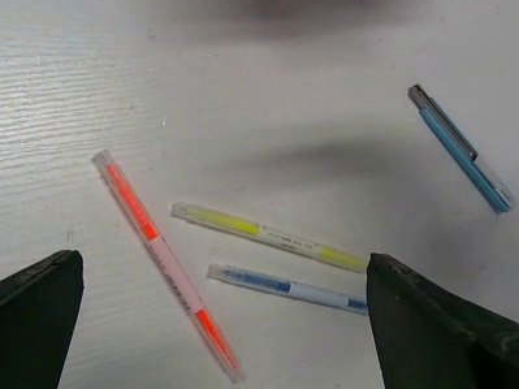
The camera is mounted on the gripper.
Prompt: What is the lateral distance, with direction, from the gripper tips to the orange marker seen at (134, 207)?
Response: My estimate is 2.0 in to the left.

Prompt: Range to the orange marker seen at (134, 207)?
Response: 10.8 in or so.

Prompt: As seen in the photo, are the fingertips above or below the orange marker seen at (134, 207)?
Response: In the photo, the fingertips are below the orange marker seen at (134, 207).

